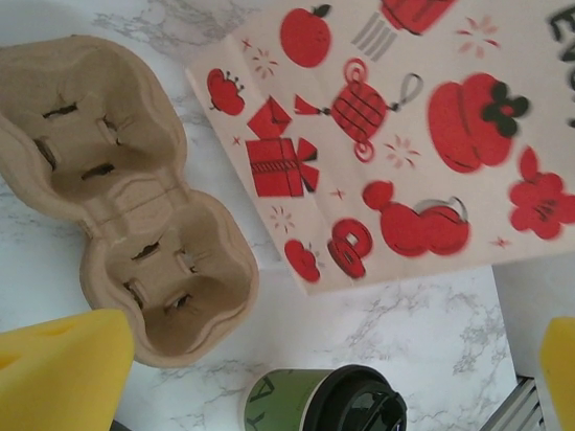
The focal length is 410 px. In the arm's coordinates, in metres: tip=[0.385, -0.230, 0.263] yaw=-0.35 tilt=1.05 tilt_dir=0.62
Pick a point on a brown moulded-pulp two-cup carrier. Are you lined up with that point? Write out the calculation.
Brown moulded-pulp two-cup carrier: pixel (127, 199)
Spot straight below the gripper: (72, 324)
Error right in the image ≈ 0.004 m
Error up in the image ≈ 0.075 m
Image right, in the arm's axes = (cos(yaw), sin(yaw)) = (cos(-0.35), sin(-0.35)) = (0.939, -0.343)
Image up, in the arm's axes = (-sin(yaw), cos(yaw)) = (0.343, 0.939)
Move = error right × image right + error up × image up = 0.004 × (0.939, -0.343) + 0.075 × (0.343, 0.939) = (0.029, 0.069) m
New position = tip + move = (0.385, -0.230) + (0.029, 0.069) = (0.414, -0.161) m
Distance to move = √(0.029² + 0.069²) = 0.075 m
Lined up (within 0.02 m)? 0.075 ≥ 0.02, so no
